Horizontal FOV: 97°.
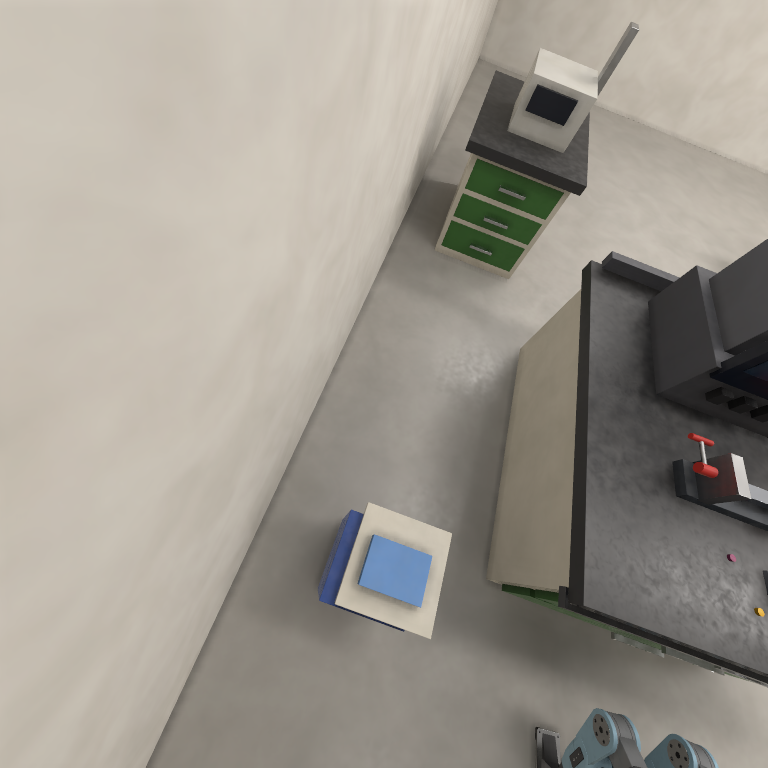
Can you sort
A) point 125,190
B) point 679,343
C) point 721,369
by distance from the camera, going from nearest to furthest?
point 125,190 → point 721,369 → point 679,343

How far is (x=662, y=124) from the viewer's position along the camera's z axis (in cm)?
518.1

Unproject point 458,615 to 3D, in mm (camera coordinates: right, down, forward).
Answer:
(408, 1268, 1858)

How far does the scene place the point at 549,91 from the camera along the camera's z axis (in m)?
2.14

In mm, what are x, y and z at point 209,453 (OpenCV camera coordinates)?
(-437, 174, 849)

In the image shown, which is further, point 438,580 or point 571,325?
point 571,325

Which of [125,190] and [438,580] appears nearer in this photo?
[125,190]

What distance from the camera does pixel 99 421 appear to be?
455 millimetres

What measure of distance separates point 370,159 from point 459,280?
1852mm

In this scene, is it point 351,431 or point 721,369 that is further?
point 351,431

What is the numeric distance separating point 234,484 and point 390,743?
149.9cm

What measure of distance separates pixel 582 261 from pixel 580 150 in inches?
48.23

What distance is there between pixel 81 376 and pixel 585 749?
2187 mm

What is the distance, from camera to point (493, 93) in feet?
8.60

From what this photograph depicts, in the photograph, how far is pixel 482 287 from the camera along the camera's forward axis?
3.02 metres

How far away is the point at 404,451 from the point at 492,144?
7.011 feet

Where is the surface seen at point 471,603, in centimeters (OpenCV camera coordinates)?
(48.9, 122.7, 189.6)

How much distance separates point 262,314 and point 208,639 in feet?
5.51

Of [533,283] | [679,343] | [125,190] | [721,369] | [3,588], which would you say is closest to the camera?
[125,190]

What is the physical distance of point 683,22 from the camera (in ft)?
14.20

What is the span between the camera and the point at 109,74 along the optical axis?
0.31 metres

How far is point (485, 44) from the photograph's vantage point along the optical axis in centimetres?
505.0

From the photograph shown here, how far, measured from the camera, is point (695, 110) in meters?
4.95
